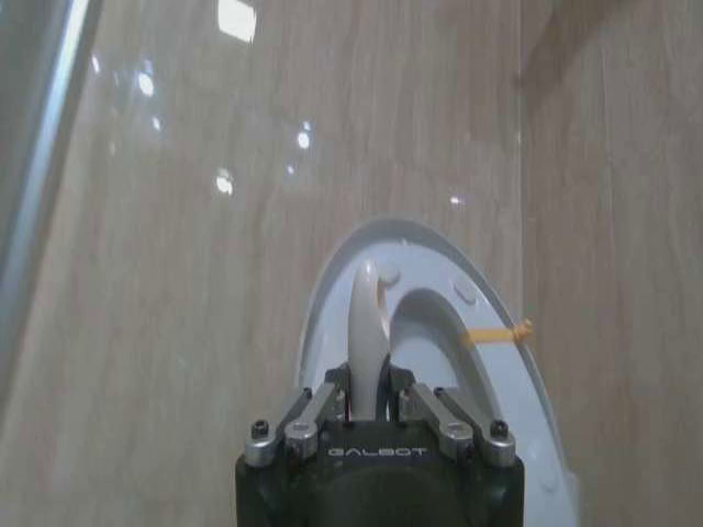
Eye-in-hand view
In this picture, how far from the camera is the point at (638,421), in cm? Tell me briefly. The point at (638,421) has a depth from the camera of 65.7 centimetres.
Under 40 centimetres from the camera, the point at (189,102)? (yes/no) no
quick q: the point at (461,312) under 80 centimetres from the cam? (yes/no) yes
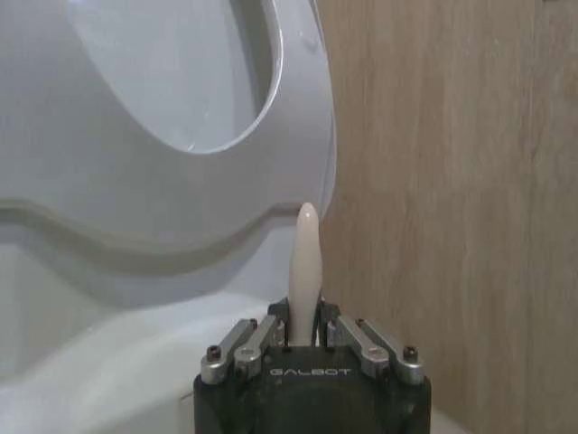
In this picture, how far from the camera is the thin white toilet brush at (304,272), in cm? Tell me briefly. The thin white toilet brush at (304,272) has a depth from the camera of 18.9 centimetres.
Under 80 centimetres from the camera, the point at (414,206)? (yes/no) yes
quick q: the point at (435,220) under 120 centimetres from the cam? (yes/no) yes
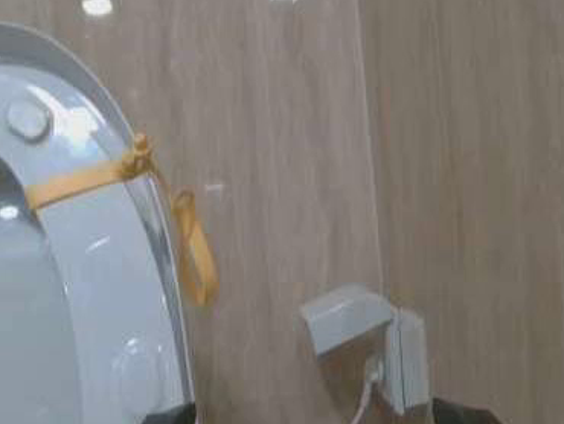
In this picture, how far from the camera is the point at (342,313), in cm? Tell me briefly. The point at (342,313) has a depth from the camera of 56.8 centimetres.
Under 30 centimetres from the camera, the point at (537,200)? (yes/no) no
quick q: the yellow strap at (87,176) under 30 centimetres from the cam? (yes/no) no
